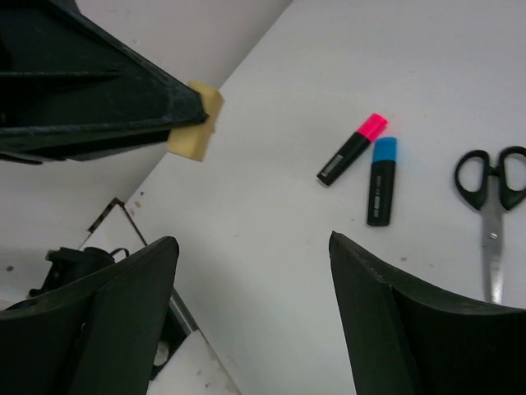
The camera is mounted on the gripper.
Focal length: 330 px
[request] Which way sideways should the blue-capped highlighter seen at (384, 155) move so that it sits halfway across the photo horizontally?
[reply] Left
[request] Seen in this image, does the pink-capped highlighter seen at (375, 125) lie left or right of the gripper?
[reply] Right
